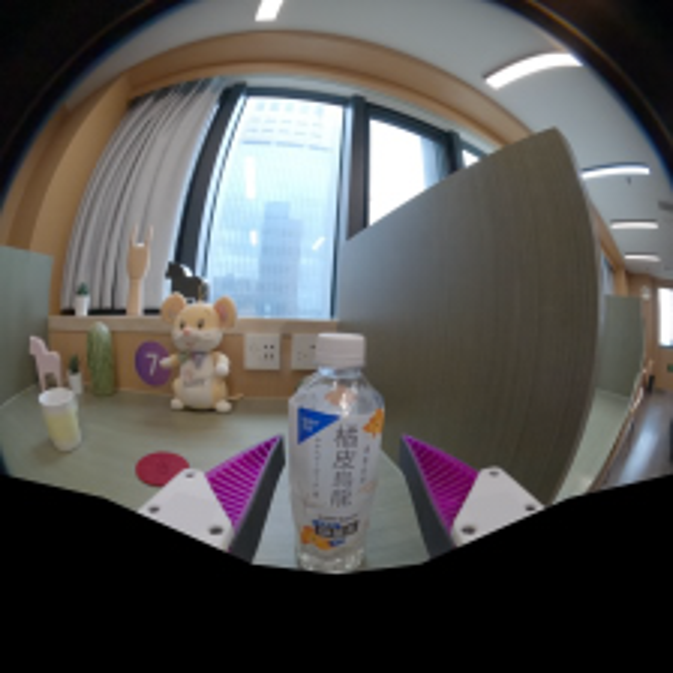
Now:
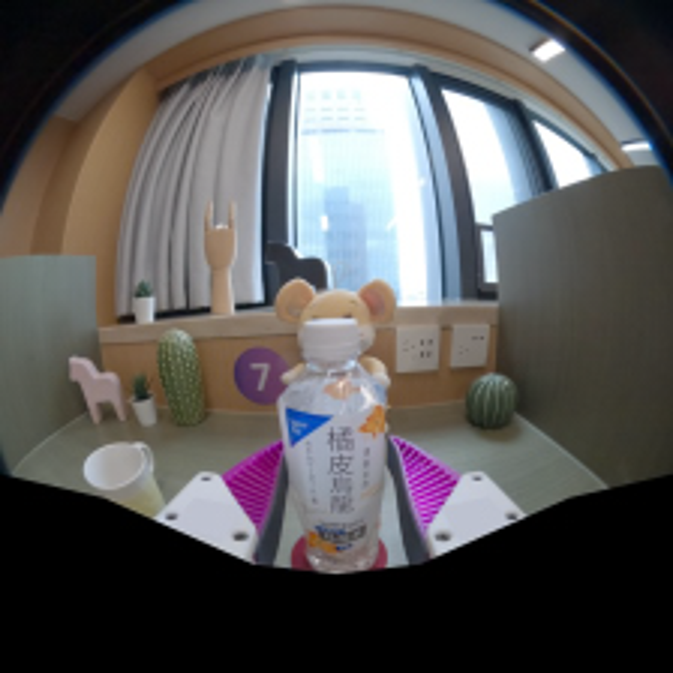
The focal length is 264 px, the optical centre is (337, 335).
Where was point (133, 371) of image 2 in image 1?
[70, 352]
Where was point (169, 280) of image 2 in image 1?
[102, 283]
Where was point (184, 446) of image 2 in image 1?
[98, 406]
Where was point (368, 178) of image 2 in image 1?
[276, 205]
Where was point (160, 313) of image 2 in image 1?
[92, 310]
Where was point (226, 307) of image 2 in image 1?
[136, 310]
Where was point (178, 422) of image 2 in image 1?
[96, 392]
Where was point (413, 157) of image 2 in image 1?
[322, 187]
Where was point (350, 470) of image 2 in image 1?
moved
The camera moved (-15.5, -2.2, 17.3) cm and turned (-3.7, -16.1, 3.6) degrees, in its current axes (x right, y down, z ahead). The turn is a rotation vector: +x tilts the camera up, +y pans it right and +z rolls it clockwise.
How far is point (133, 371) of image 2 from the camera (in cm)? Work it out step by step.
Match in image 1: (70, 352)
Lens distortion: too large to triangulate
Depth: about 49.6 cm
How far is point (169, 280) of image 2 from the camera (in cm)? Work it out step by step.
Match in image 1: (102, 283)
Lens distortion: too large to triangulate
Depth: about 73.2 cm
